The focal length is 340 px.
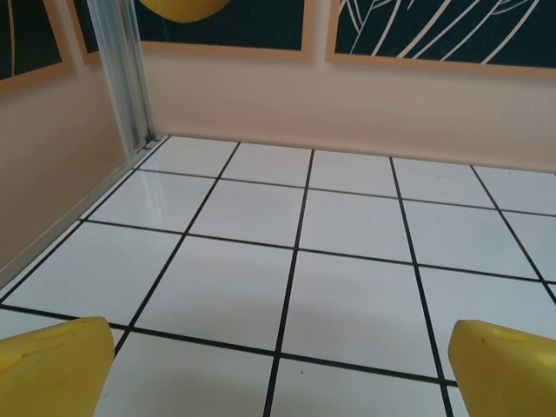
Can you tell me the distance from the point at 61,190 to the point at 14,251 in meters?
0.083

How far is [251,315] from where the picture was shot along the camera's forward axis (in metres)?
0.238

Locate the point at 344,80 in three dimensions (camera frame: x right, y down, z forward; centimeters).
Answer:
(8.8, -16.8, 44.3)

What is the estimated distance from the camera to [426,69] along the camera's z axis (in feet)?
1.374

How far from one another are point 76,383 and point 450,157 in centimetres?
49.4

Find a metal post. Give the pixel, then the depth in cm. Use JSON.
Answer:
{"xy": [122, 69], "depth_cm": 45.5}

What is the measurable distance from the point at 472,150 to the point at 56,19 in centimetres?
52.2

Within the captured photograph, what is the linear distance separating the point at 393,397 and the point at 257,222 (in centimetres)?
18.2

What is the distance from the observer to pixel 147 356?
21.2cm

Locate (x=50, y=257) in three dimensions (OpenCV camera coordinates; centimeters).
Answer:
(-18.5, 3.9, 27.9)

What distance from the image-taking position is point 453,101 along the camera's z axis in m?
0.432

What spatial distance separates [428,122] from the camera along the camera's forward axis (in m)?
0.451

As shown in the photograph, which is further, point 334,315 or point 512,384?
point 334,315

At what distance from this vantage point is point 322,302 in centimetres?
24.9

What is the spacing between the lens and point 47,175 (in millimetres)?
356

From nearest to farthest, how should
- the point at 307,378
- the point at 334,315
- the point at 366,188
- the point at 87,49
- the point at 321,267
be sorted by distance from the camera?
the point at 307,378, the point at 334,315, the point at 321,267, the point at 366,188, the point at 87,49

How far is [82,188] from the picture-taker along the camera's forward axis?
1.322 feet
